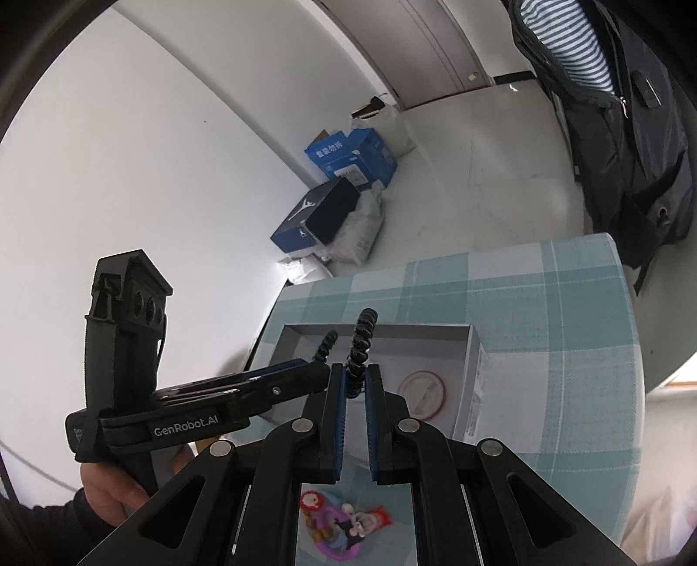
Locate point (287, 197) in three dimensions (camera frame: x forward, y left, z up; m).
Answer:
(1.172, 0.326, 0.492)

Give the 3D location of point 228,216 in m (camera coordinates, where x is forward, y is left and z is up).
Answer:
(0.963, 0.521, 0.349)

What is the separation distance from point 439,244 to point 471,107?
1271mm

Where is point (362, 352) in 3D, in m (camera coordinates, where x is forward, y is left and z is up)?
(0.124, -0.003, -0.024)

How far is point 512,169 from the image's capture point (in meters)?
0.85

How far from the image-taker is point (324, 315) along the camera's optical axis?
33.0cm

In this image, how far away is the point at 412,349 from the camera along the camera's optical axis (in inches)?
8.34

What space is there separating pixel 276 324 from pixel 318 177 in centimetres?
117.7

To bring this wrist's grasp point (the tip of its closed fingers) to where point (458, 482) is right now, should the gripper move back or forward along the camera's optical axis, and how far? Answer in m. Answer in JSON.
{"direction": "back", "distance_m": 0.078}

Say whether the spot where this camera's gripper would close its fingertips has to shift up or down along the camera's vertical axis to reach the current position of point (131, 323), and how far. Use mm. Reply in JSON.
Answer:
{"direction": "up", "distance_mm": 25}

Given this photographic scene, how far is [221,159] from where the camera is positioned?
90.6 cm

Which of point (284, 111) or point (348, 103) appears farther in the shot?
point (348, 103)

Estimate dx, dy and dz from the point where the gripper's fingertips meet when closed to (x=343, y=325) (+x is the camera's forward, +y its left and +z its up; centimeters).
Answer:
(8.7, 1.2, 1.8)

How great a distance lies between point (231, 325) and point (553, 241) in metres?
1.07

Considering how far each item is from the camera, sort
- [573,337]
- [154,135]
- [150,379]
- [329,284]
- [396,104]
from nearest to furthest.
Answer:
[150,379]
[573,337]
[329,284]
[154,135]
[396,104]

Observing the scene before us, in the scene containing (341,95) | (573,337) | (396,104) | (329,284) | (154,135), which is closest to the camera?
(573,337)

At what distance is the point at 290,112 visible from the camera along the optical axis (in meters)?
1.16

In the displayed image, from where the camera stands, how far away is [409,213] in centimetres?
106.2

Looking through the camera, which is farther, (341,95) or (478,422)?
(341,95)

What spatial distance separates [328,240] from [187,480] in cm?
99.7

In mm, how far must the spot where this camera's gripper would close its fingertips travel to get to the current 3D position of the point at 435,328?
64

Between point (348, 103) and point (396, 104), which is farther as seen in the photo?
point (396, 104)

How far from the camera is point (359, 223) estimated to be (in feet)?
3.33

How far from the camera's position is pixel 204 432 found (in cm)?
9.6

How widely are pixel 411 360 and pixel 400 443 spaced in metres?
0.16

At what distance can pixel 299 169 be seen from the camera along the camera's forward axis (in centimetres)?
123.5

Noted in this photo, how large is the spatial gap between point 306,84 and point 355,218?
104.5cm
